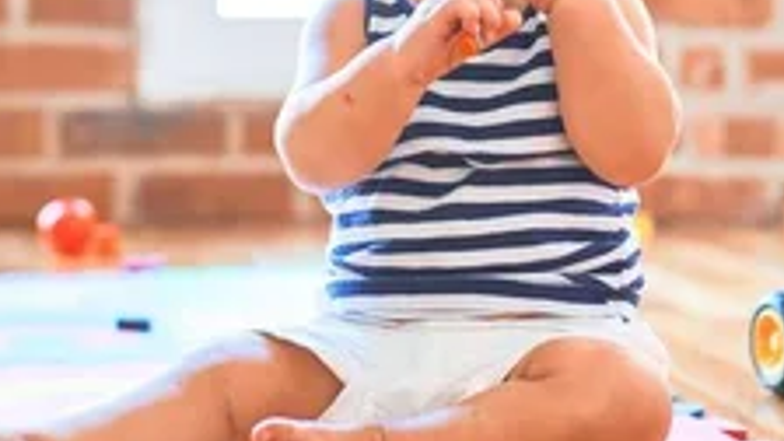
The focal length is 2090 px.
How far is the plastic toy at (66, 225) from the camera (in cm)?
242.4
